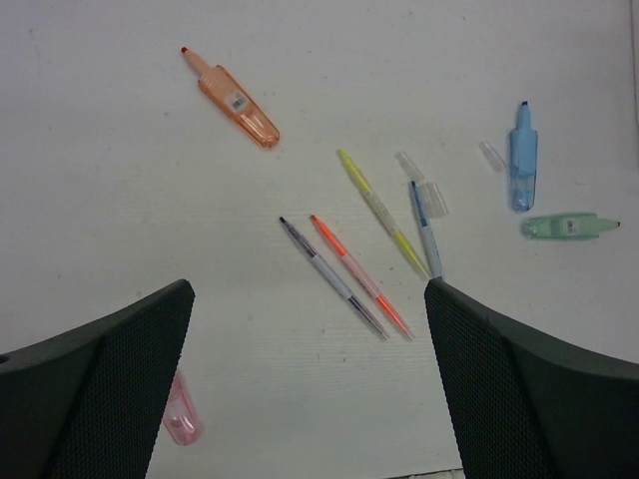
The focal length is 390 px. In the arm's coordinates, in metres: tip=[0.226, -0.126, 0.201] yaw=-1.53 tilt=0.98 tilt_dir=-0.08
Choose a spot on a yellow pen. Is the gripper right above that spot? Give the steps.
Yellow pen: pixel (355, 175)
Where the gripper would land: (274, 299)
Gap right in the picture ≈ 0.072 m
Gap up in the picture ≈ 0.112 m
Picture right, in the arm's axes = (cos(yaw), sin(yaw)) = (cos(-1.53), sin(-1.53)) = (0.041, -0.999)
Picture up, in the arm's axes = (-sin(yaw), cos(yaw)) = (0.999, 0.041)
Move = gap right * picture right + gap up * picture up = 0.072 * (0.041, -0.999) + 0.112 * (0.999, 0.041) = (0.115, -0.067) m
New position = tip + move = (0.226, -0.126) + (0.115, -0.067) = (0.341, -0.193) m
Length of the move = sqrt(0.115^2 + (-0.067)^2) = 0.133 m
Lined up (within 0.02 m)? 0.133 >= 0.02, so no
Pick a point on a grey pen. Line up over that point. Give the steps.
Grey pen: pixel (316, 258)
Where the gripper would land: (274, 299)
Gap right in the picture ≈ 0.035 m
Gap up in the picture ≈ 0.035 m
Picture right, in the arm's axes = (cos(yaw), sin(yaw)) = (cos(-1.53), sin(-1.53)) = (0.041, -0.999)
Picture up, in the arm's axes = (-sin(yaw), cos(yaw)) = (0.999, 0.041)
Move = gap right * picture right + gap up * picture up = 0.035 * (0.041, -0.999) + 0.035 * (0.999, 0.041) = (0.036, -0.034) m
New position = tip + move = (0.226, -0.126) + (0.036, -0.034) = (0.262, -0.160) m
Length of the move = sqrt(0.036^2 + (-0.034)^2) = 0.050 m
Lined up before moving (within 0.02 m)? 0.050 >= 0.02, so no
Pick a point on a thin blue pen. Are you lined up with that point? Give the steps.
Thin blue pen: pixel (426, 235)
Where the gripper would land: (274, 299)
Gap right in the picture ≈ 0.142 m
Gap up in the picture ≈ 0.059 m
Picture right, in the arm's axes = (cos(yaw), sin(yaw)) = (cos(-1.53), sin(-1.53)) = (0.041, -0.999)
Picture up, in the arm's axes = (-sin(yaw), cos(yaw)) = (0.999, 0.041)
Move = gap right * picture right + gap up * picture up = 0.142 * (0.041, -0.999) + 0.059 * (0.999, 0.041) = (0.065, -0.139) m
New position = tip + move = (0.226, -0.126) + (0.065, -0.139) = (0.291, -0.265) m
Length of the move = sqrt(0.065^2 + (-0.139)^2) = 0.153 m
Lined up (within 0.02 m)? 0.153 >= 0.02, so no
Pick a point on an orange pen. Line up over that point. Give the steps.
Orange pen: pixel (216, 82)
Where the gripper would land: (274, 299)
Gap right in the picture ≈ -0.054 m
Gap up in the picture ≈ 0.183 m
Picture right, in the arm's axes = (cos(yaw), sin(yaw)) = (cos(-1.53), sin(-1.53)) = (0.041, -0.999)
Picture up, in the arm's axes = (-sin(yaw), cos(yaw)) = (0.999, 0.041)
Move = gap right * picture right + gap up * picture up = -0.054 * (0.041, -0.999) + 0.183 * (0.999, 0.041) = (0.181, 0.061) m
New position = tip + move = (0.226, -0.126) + (0.181, 0.061) = (0.407, -0.065) m
Length of the move = sqrt(0.181^2 + 0.061^2) = 0.191 m
Lined up before moving (within 0.02 m)? 0.191 >= 0.02, so no
